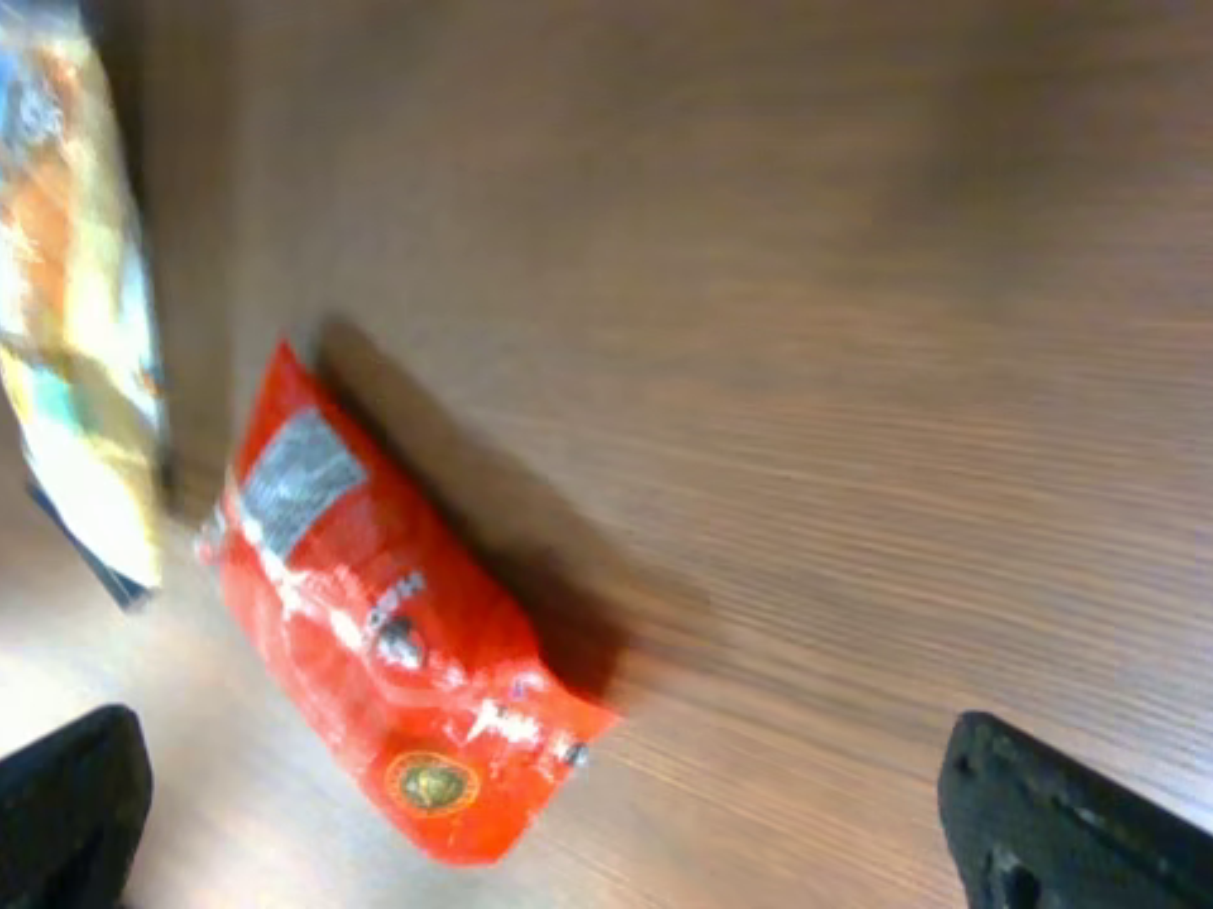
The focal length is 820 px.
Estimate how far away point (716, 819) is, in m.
0.227
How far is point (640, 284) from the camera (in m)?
0.202
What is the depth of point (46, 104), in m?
0.299
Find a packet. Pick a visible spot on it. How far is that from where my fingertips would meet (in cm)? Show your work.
Where the fingertips would meet: pixel (539, 752), depth ≈ 9.5 cm
Packet: pixel (392, 640), depth ≈ 24.0 cm
Ahead = object depth - fingertip depth = 24.0 - 9.5 = 14.5 cm
Right of the fingertips ≈ -4.3 cm
Down from the fingertips ≈ 2.0 cm
Distance = √(ahead² + right² + down²) = √(14.5² + (-4.3)² + 2.0²) = 15.3 cm
